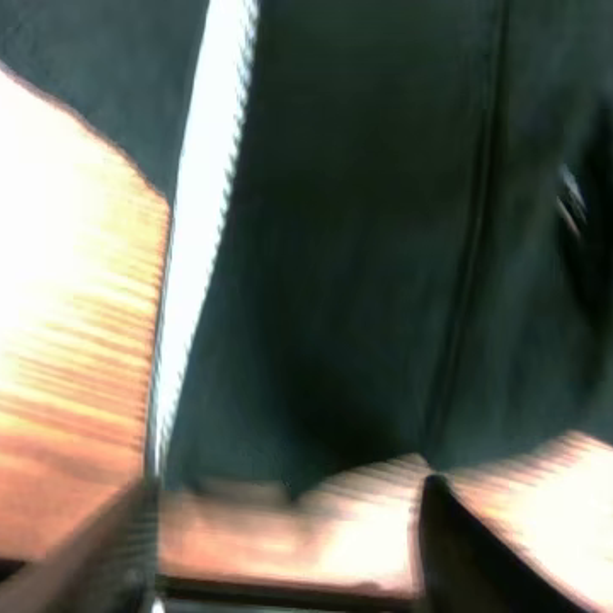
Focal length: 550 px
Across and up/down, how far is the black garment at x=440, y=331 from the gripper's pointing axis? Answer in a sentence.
In the gripper's own frame, pointing the fingers straight at the black garment at x=440, y=331 calls for a shift of 7.4 centimeters right and 6.0 centimeters down.
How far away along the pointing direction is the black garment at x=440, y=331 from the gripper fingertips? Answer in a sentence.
To be level with the black garment at x=440, y=331, the gripper must still advance 17.2 centimeters.
